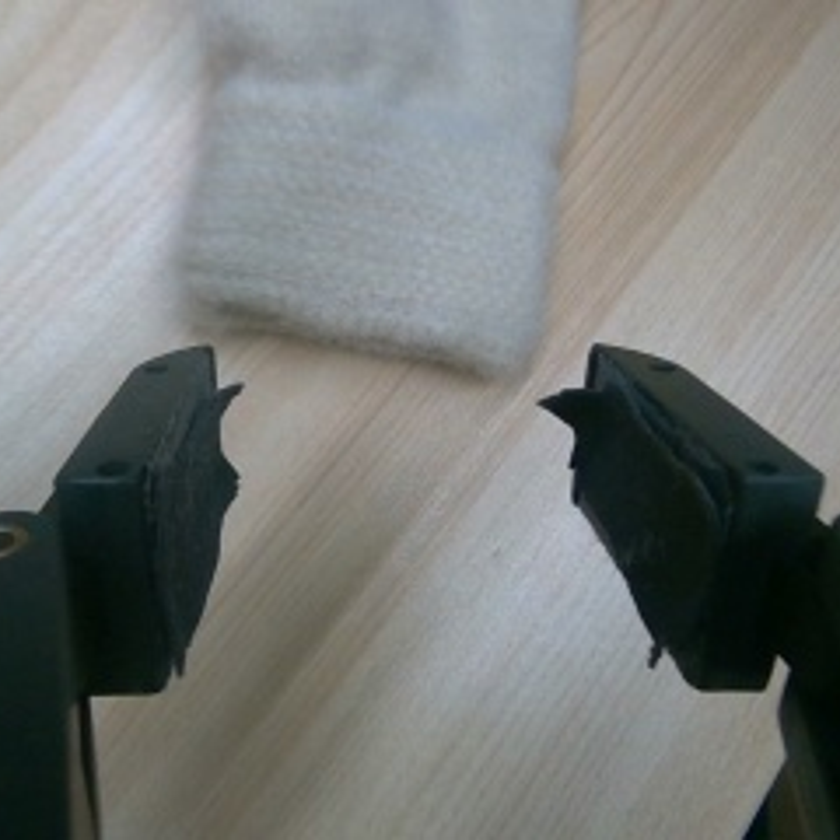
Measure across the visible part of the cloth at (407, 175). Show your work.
True span: about 7.8 cm
Edge pixels: (205, 158), (554, 189)
Apparent span = sqrt((554 - 205)^2 + (189 - 158)^2) = 350 px
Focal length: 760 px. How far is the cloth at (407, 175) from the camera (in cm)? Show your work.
Distance = focal length * true span / apparent span = 760 * 7.8 / 350 = 16.9 cm
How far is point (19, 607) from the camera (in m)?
0.065
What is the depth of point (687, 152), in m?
0.188
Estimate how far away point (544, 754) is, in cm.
15.1
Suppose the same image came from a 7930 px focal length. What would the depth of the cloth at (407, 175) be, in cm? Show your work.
Distance = focal length * true span / apparent span = 7930 * 7.8 / 350 = 176.7 cm
